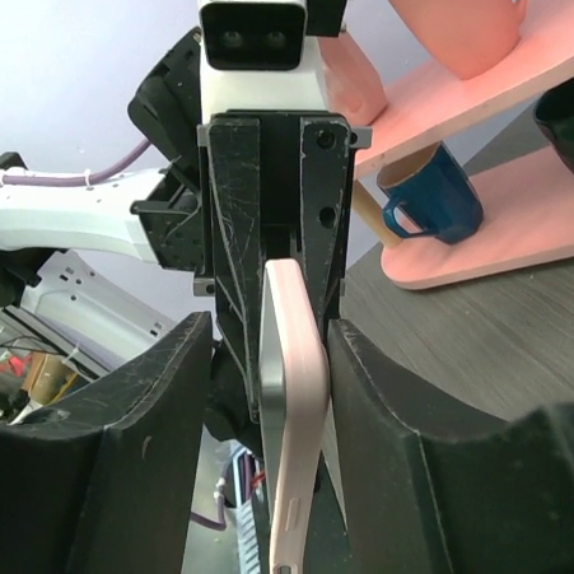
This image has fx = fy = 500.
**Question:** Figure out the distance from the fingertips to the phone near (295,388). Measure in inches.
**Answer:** About 0.9 inches.

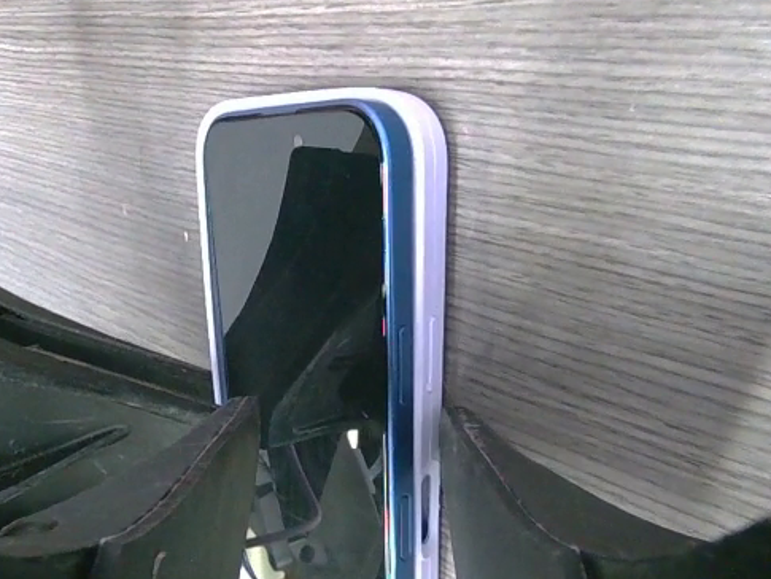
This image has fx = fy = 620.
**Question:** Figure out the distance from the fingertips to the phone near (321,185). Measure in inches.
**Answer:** About 2.2 inches.

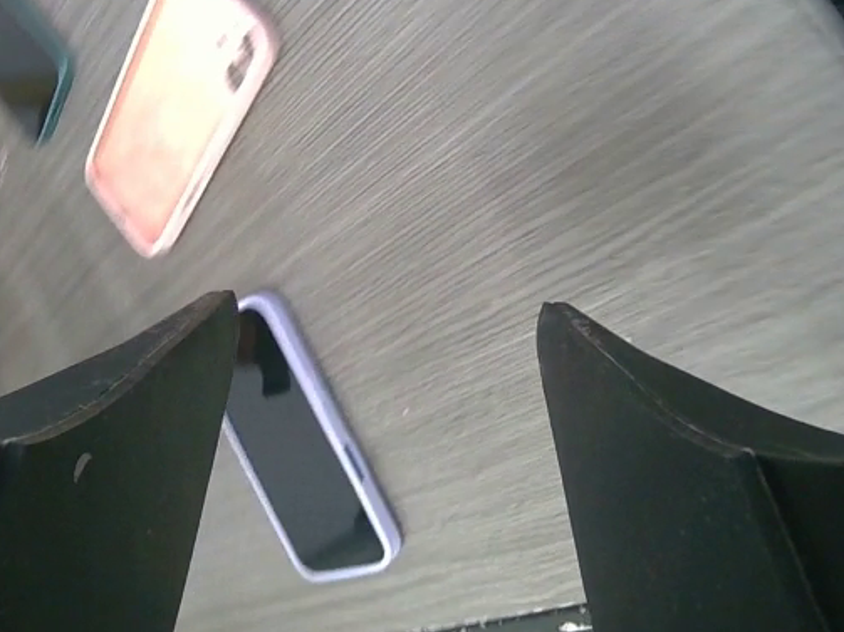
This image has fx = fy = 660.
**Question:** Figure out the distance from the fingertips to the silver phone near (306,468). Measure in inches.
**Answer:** About 8.6 inches.

